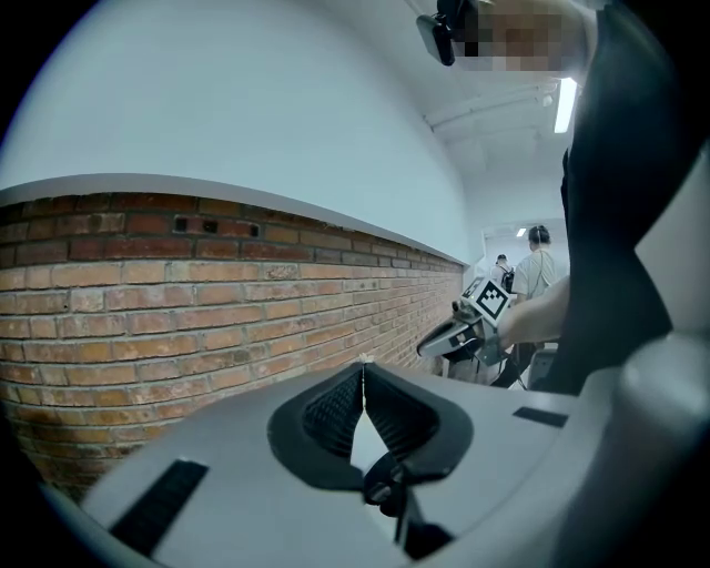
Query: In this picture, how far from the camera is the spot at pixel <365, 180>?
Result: 0.555 meters
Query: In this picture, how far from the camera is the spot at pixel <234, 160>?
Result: 0.256 meters
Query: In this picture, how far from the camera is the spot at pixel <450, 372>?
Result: 1.849 meters
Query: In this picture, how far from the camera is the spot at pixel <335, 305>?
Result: 0.642 meters
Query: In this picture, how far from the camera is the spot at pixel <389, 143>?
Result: 0.691 meters
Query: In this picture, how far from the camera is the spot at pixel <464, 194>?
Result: 2.405 meters
